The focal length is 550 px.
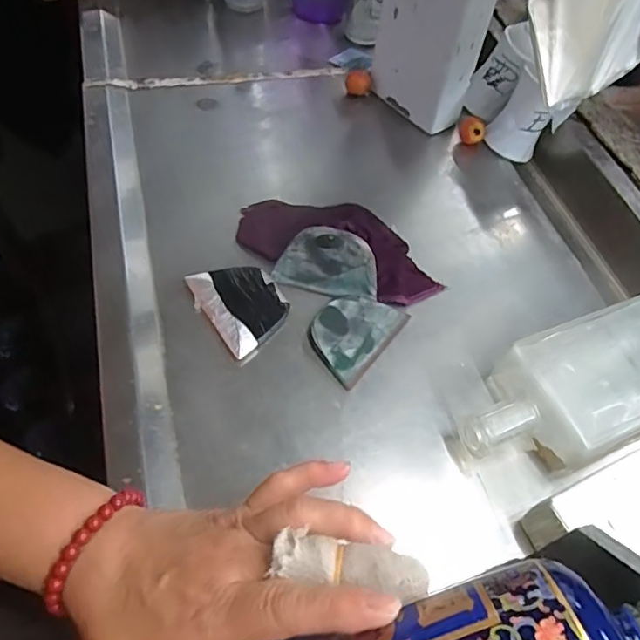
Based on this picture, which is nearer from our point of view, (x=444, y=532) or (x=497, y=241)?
(x=444, y=532)

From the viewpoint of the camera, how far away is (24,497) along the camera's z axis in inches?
11.44

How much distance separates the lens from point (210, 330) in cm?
43.3

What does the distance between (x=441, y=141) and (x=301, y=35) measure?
9.73 inches

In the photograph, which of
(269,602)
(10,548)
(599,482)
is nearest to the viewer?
(269,602)

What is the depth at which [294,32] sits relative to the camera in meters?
0.689

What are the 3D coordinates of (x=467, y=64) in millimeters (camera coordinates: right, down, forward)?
(147, -254, 536)

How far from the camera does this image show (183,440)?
37.7 cm

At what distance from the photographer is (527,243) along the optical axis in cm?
51.7

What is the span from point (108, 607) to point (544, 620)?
0.609 feet

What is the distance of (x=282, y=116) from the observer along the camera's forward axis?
604 millimetres

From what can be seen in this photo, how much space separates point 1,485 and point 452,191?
1.469 ft

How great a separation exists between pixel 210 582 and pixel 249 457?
5.18 inches

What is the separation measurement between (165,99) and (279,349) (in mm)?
341

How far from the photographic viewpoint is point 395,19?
55.5cm

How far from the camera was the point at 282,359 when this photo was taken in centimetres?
42.3

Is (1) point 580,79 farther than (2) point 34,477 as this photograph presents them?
Yes

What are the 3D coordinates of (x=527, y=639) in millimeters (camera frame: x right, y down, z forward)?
(76, 117, 203)

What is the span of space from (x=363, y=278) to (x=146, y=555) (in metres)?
0.262

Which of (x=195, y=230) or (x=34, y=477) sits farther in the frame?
(x=195, y=230)

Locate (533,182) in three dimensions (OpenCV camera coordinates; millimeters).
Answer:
(236, -153, 597)

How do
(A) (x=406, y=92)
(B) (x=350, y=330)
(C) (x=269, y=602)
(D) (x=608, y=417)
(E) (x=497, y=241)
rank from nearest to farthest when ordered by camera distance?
1. (C) (x=269, y=602)
2. (D) (x=608, y=417)
3. (B) (x=350, y=330)
4. (E) (x=497, y=241)
5. (A) (x=406, y=92)

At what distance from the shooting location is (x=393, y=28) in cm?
56.1
